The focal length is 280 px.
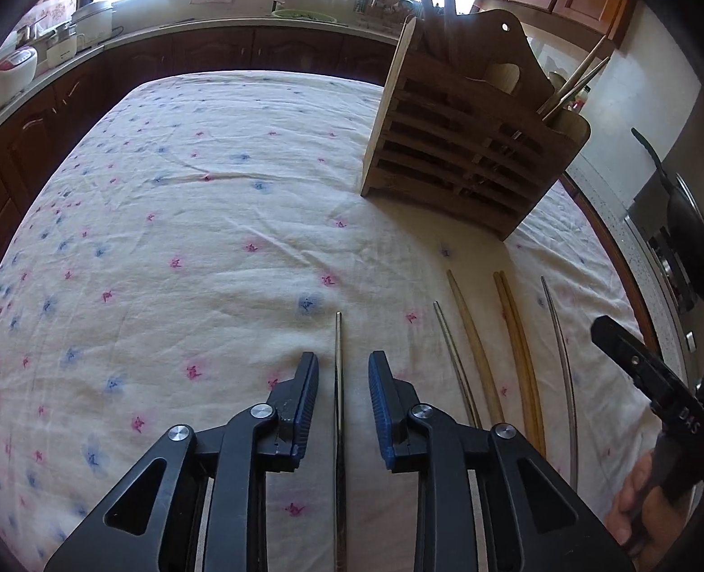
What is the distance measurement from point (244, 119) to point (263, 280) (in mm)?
199

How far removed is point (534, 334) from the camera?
178 millimetres

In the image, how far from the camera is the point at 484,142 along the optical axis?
0.510ft

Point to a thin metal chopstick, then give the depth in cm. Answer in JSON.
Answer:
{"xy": [339, 354], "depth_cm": 13.2}

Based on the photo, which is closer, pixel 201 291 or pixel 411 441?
pixel 411 441

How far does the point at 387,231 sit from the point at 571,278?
224 millimetres

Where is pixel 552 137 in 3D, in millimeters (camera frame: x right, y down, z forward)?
(144, -105, 138)

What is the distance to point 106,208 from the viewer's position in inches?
5.38

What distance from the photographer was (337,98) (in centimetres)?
30.4

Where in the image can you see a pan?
(683, 219)

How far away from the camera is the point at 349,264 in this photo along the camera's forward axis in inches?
6.44

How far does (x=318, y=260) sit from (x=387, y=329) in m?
0.055

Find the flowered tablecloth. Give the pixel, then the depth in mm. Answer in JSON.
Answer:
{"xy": [196, 264], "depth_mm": 137}

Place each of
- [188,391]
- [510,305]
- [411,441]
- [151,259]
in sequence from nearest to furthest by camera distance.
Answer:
1. [411,441]
2. [188,391]
3. [151,259]
4. [510,305]

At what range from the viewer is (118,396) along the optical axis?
0.289 feet

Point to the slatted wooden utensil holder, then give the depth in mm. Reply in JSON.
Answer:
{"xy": [466, 156], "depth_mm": 168}

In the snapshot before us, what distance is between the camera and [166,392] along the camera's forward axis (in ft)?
0.323

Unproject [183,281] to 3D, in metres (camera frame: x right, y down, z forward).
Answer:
(-0.090, -0.003, 0.129)

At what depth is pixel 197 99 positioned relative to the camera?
0.247 m

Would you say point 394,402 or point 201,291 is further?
point 201,291

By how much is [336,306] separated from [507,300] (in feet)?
0.424
